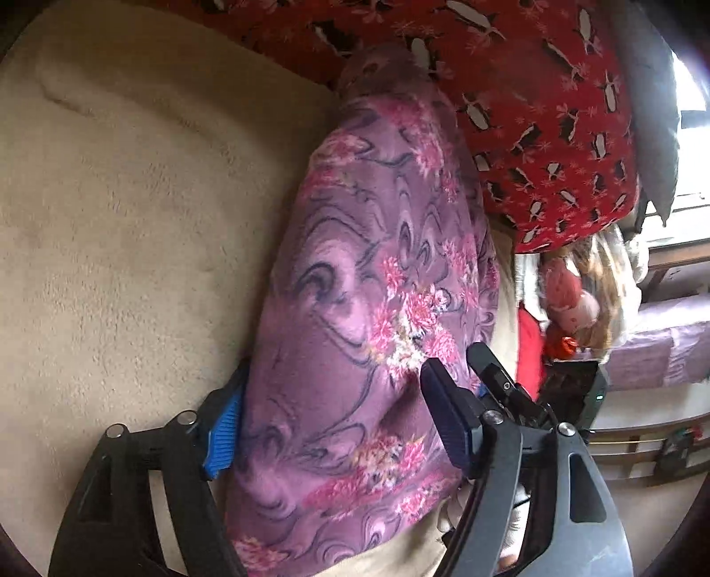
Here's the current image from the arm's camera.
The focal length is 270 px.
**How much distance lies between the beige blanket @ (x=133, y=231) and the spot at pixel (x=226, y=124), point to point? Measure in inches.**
3.2

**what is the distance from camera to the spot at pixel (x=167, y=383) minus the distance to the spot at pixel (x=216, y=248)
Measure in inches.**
-0.9

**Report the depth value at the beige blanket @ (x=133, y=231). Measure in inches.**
3.7

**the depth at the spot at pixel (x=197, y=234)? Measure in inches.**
4.5

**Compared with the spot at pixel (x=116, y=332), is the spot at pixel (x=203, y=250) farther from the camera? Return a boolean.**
true

